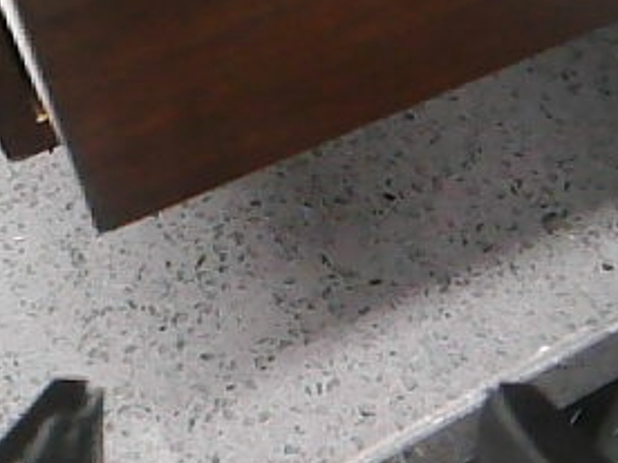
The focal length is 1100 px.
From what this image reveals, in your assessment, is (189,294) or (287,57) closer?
(287,57)

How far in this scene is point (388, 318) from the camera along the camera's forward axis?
279 millimetres

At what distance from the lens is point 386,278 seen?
0.934ft

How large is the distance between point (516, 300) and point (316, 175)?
0.063 meters

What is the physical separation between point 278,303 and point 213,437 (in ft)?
0.124

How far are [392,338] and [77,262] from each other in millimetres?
85

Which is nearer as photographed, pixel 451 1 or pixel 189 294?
pixel 451 1

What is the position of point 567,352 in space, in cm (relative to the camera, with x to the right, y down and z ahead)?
(6.3, 2.9, 27.4)

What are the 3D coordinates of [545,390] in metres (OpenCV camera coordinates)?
(0.058, 0.039, 0.279)

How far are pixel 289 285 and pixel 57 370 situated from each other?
61mm

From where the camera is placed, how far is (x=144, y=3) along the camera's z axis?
123 mm

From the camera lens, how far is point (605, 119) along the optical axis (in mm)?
308

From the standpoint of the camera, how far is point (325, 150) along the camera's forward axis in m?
0.305

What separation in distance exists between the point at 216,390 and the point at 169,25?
0.513 feet

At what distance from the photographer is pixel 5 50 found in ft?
0.886

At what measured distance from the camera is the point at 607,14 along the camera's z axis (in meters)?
0.169

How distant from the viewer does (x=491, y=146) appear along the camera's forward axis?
0.304m

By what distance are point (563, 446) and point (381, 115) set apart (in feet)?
0.239

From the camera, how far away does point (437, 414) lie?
266 millimetres

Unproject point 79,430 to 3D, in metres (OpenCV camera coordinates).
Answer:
(-0.021, 0.018, 0.100)
